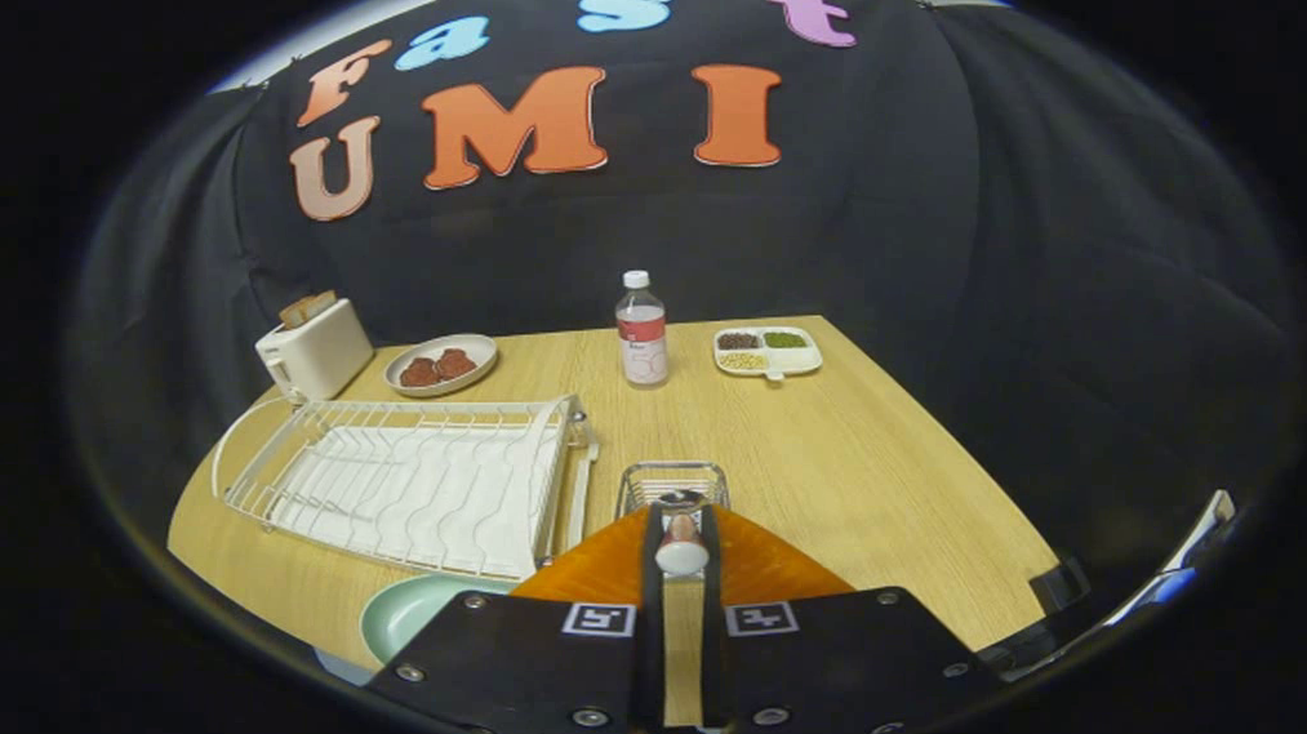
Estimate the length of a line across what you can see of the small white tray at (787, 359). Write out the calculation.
Physical size ≈ 16.0 cm
Edges: (714, 354), (821, 354)
Size in pixels = 821 - 714 = 107 px
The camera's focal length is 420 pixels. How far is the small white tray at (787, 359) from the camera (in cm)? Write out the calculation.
Depth = focal length * physical size / size in pixels = 420 * 16.0 / 107 = 62.8 cm
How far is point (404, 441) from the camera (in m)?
0.447
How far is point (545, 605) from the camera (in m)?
0.075
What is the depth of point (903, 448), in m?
0.408
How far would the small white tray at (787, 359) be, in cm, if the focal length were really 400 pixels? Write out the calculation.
Depth = focal length * physical size / size in pixels = 400 * 16.0 / 107 = 59.8 cm
